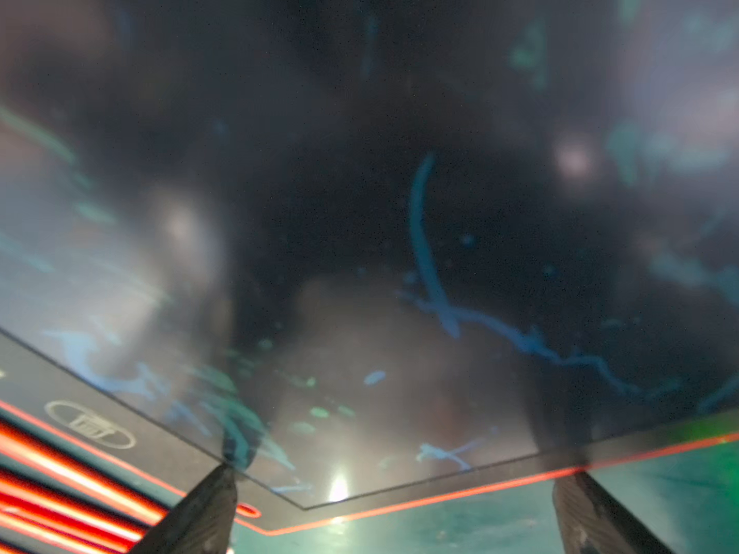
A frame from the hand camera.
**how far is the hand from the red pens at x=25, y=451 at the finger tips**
Distance is 10.8 centimetres.

